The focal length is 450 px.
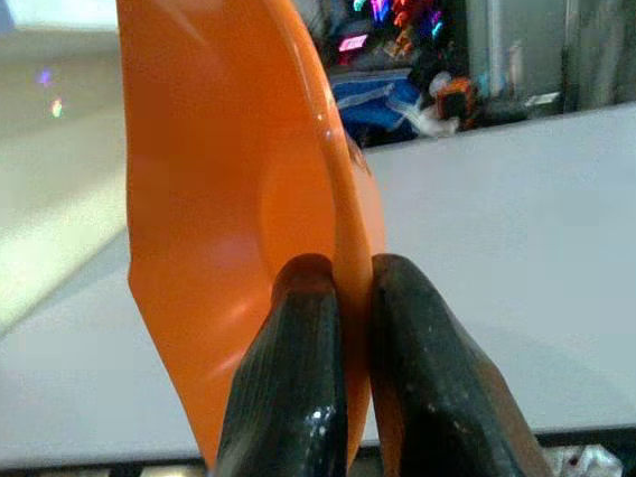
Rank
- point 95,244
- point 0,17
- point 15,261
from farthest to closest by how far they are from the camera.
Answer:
point 95,244
point 15,261
point 0,17

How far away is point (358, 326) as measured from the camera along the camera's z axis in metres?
0.08

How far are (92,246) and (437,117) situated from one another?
706mm

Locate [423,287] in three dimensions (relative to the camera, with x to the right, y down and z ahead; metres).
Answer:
(0.018, 0.008, 0.076)

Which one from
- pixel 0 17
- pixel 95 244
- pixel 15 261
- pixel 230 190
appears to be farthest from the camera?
pixel 95 244

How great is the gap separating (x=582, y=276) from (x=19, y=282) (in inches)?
22.85

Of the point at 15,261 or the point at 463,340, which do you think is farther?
the point at 15,261

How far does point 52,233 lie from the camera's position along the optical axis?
23.02 inches

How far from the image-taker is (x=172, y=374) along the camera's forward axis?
0.641 feet

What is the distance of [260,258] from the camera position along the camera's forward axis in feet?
0.61

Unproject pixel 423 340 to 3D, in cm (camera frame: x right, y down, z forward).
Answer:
(1.5, 1.4, 6.4)

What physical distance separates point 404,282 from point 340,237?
0.01 meters

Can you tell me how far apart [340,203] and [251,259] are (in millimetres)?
115

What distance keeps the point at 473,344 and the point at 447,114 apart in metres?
0.95

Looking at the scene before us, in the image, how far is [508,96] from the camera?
94.2 centimetres

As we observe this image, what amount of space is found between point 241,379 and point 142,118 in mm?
149

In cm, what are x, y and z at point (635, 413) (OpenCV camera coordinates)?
(16.7, 9.2, 24.0)

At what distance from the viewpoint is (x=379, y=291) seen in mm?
77

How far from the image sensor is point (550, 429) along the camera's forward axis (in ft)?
0.79

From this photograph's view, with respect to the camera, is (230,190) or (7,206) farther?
(7,206)

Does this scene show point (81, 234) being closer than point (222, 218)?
No

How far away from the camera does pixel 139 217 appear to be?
20.3 cm

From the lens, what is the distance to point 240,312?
7.58 inches
